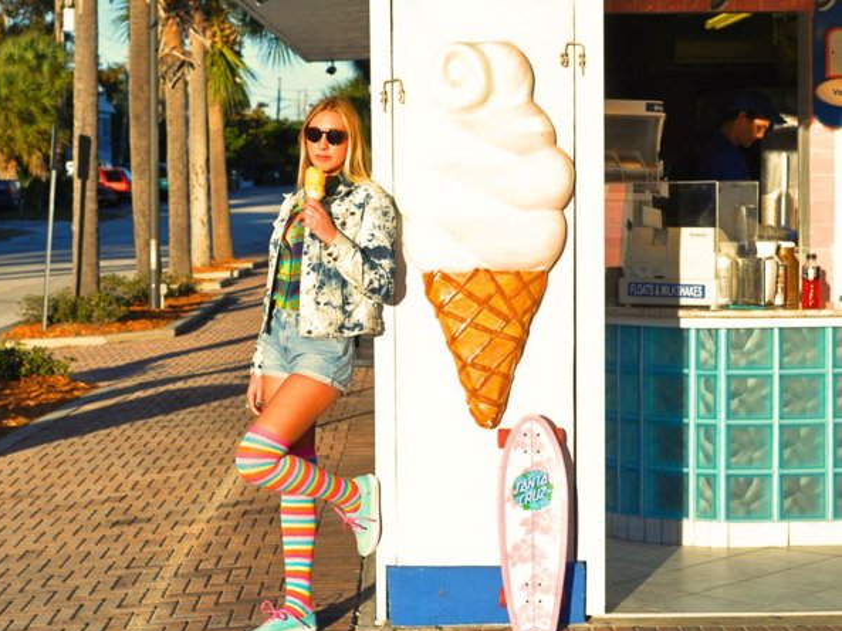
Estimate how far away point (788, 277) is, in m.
7.824
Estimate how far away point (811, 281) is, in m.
7.738
